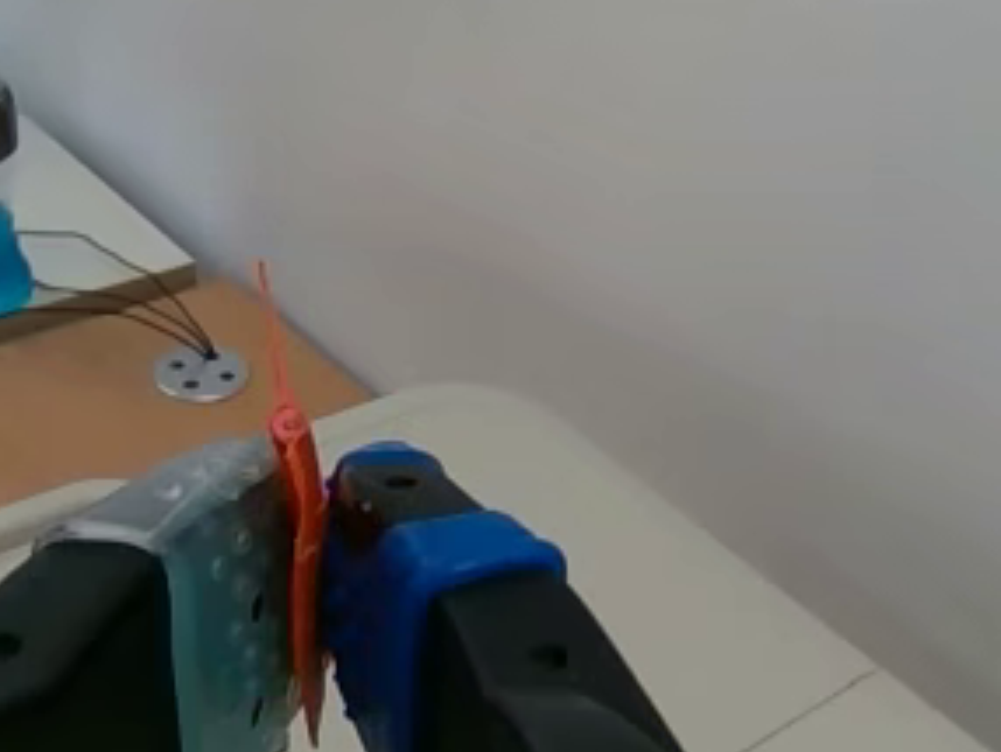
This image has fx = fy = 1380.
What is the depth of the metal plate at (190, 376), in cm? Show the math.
True size ≈ 7.4 cm
Edge pixels: (155, 374), (250, 374)
Size in the image = 250 − 155 = 95 px
Distance from the camera = focal length × true size / size in the image = 1380 × 7.4 / 95 = 107.5 cm
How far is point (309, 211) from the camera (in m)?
1.078
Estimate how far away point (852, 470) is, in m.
0.733
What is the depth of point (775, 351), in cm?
74.9
